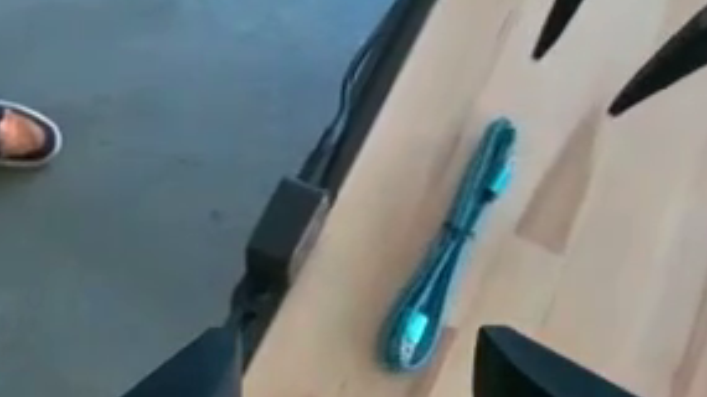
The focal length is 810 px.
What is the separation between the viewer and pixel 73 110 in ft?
4.333

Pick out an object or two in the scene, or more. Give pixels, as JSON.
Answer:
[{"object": "cable", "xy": [450, 244]}]

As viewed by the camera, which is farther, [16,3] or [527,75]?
[16,3]

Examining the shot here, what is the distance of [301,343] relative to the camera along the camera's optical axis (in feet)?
1.463

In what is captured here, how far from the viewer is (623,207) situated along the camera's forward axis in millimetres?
506

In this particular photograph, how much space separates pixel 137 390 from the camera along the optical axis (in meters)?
0.081

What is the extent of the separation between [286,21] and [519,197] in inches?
40.51

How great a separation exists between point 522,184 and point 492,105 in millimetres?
56

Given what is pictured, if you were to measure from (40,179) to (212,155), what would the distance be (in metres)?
0.276

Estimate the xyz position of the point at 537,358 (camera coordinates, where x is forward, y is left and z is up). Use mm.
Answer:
(96, -21, -19)

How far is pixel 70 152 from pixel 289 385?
965 millimetres

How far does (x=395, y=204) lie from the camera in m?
0.485

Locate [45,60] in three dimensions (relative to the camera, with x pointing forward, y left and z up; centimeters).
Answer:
(136.0, 53.2, 23.8)

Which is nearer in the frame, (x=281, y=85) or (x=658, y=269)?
(x=658, y=269)

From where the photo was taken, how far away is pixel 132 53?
4.545 feet

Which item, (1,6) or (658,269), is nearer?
(658,269)

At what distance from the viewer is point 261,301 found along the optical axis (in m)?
0.446

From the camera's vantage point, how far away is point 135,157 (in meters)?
1.297
